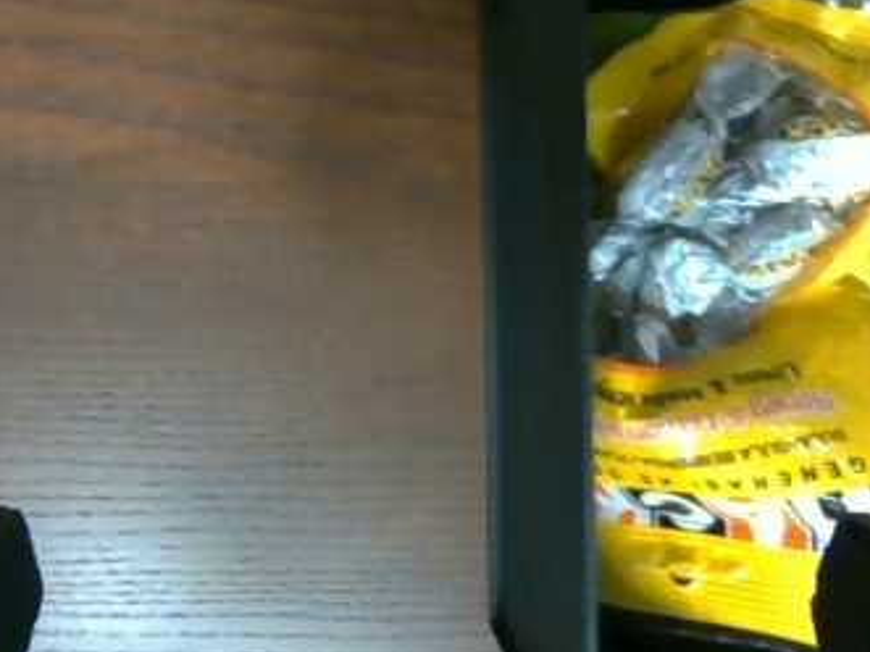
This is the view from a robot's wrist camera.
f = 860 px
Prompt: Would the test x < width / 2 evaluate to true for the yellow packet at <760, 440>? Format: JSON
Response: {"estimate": "no"}

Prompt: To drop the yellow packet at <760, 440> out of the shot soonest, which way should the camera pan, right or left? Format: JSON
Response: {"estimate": "left"}

